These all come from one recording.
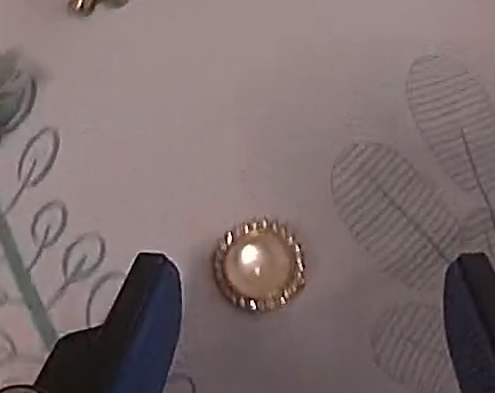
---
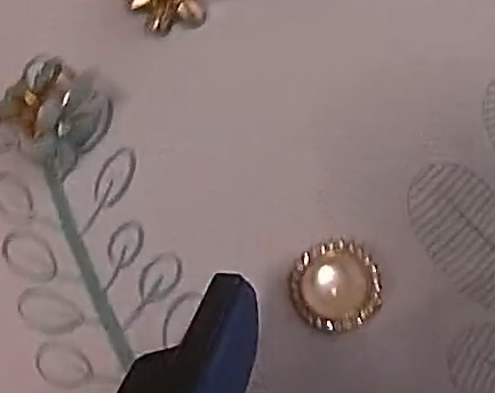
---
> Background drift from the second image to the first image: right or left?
left
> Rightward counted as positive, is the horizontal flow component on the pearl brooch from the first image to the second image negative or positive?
positive
